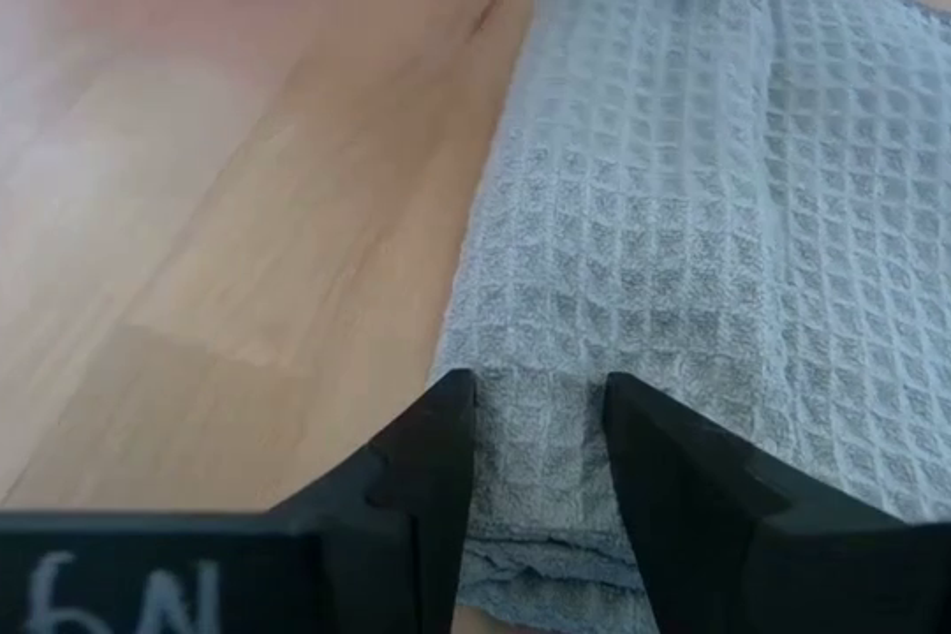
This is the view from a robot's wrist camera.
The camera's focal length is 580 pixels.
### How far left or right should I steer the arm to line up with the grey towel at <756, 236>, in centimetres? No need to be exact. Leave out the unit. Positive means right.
+5

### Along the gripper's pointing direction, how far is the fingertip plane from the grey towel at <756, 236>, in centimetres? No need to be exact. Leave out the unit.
3

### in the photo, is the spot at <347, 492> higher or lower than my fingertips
lower

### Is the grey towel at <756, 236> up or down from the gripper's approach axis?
up

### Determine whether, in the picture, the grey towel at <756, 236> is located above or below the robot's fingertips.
above

